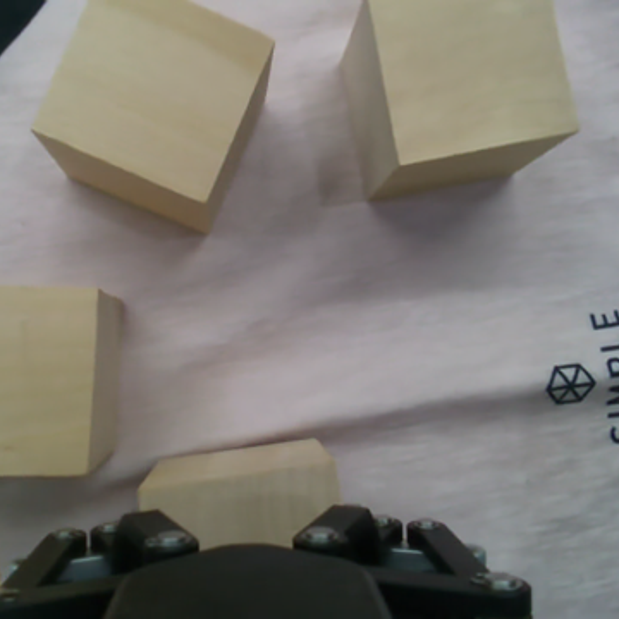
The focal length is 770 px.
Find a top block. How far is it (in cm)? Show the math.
Pixel: (454, 76)
Endpoints: (349, 104), (562, 64)
Size in pixels = sqrt((562 - 349)^2 + (104 - 64)^2) = 217 px
Physical size ≈ 7.5 cm
Depth = focal length * physical size / size in pixels = 770 * 7.5 / 217 = 26.6 cm
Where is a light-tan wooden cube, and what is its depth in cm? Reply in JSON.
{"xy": [241, 496], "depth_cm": 21.4}
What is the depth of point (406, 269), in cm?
30.5
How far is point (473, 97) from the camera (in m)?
0.252
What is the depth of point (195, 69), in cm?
24.8
